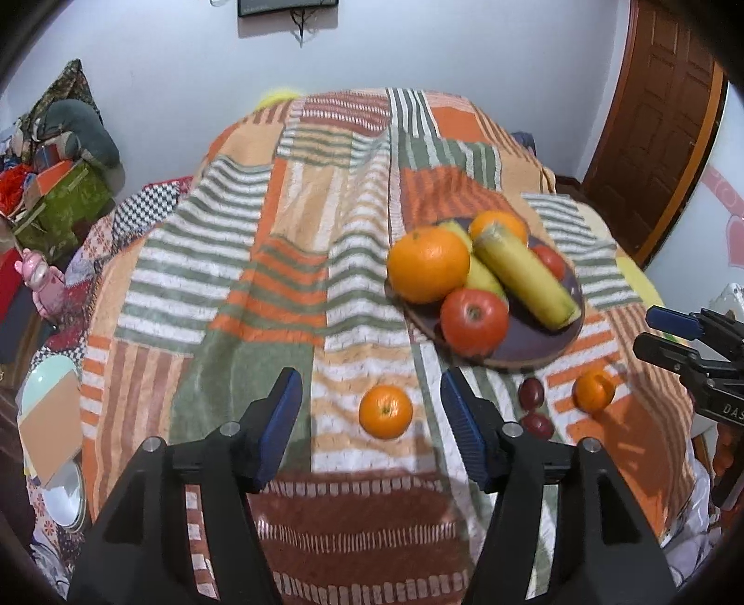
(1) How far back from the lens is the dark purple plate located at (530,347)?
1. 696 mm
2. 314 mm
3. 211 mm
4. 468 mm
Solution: 3.
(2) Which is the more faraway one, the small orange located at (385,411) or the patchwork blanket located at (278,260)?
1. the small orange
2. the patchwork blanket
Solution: 2.
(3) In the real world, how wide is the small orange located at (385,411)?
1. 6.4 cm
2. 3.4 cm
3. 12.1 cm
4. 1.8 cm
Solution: 2.
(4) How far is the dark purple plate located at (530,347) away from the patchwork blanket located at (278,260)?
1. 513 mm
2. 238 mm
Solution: 2.
